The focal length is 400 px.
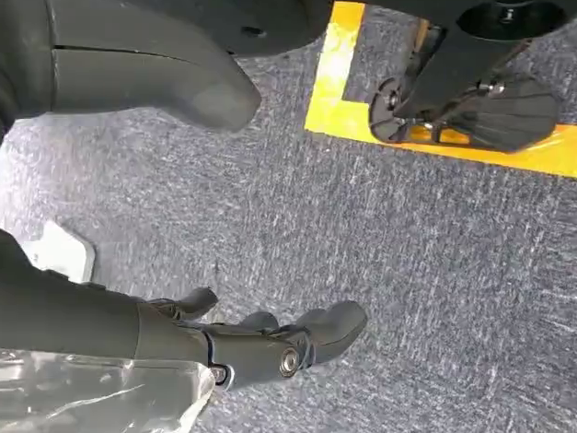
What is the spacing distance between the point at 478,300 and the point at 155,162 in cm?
72.7

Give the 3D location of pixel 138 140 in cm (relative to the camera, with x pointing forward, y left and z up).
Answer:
(97.0, 37.6, 19.0)

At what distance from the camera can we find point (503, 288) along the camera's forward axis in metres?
0.543

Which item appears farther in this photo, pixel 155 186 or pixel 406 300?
pixel 155 186

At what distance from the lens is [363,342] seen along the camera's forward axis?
2.115ft

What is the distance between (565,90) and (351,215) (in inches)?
12.63

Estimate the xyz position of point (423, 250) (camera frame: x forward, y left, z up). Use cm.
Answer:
(59.9, -19.7, -4.9)

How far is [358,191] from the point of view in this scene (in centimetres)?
65.6

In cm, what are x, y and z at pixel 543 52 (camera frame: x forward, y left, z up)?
(52.7, -32.2, 20.9)

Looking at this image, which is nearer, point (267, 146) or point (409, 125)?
point (409, 125)

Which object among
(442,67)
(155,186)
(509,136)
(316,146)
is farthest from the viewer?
(155,186)

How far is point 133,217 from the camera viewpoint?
97.3cm

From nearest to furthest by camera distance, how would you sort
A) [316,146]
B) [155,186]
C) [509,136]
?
1. [509,136]
2. [316,146]
3. [155,186]

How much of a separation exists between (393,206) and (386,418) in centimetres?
32.8

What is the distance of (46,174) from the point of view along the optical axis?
48.31 inches

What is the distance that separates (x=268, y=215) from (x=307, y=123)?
18.2 cm

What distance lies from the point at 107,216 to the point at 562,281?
0.980 meters

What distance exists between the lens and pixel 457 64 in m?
0.301

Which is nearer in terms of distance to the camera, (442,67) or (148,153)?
(442,67)

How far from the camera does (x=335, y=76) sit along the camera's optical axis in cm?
68.1

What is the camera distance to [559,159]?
0.514m

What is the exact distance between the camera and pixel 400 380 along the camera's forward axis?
0.614 metres

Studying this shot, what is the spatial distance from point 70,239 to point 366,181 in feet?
2.893
